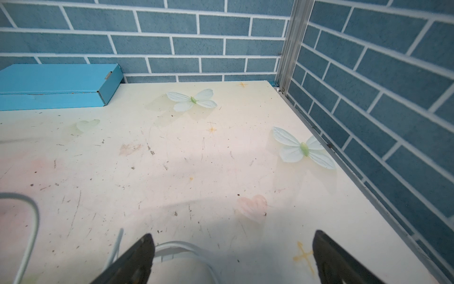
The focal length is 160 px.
| fingertips to the light-blue box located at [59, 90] along approach axis | 9.1 in. |
| lateral correction for the light-blue box | Left. |
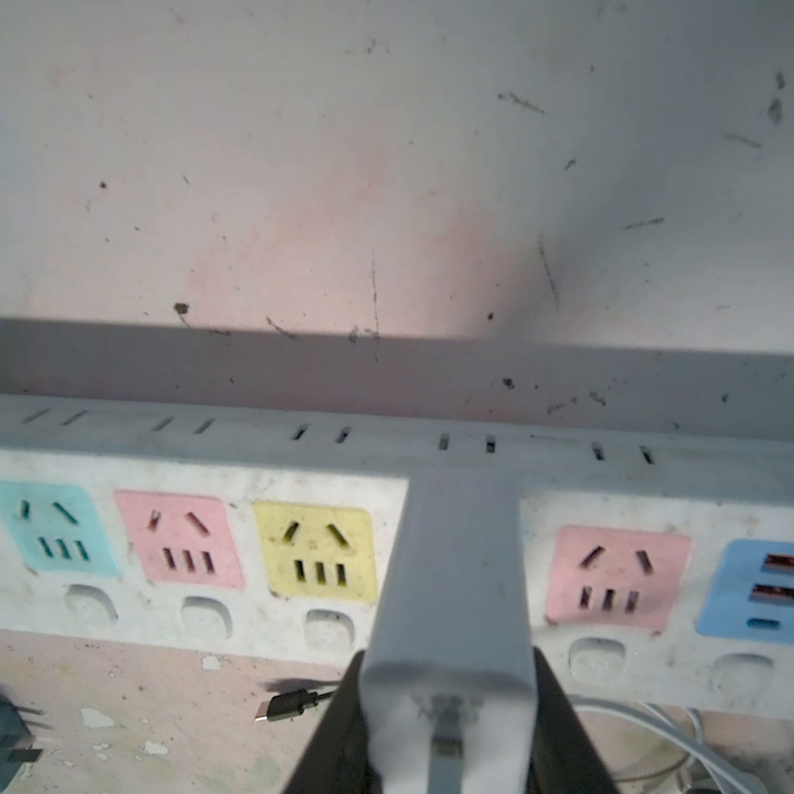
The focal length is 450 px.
| fingertips to the power strip along approach axis | 0.6 in. |
| lateral correction for the power strip | Right. |
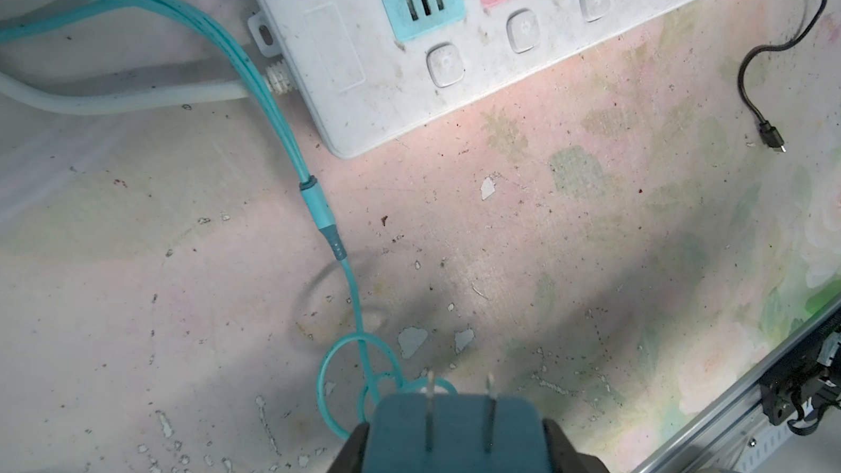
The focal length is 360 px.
| fingertips to the power strip located at [422, 0] along approach axis | 4.2 in. |
| lateral correction for the power strip located at [422, 0] | Left. |
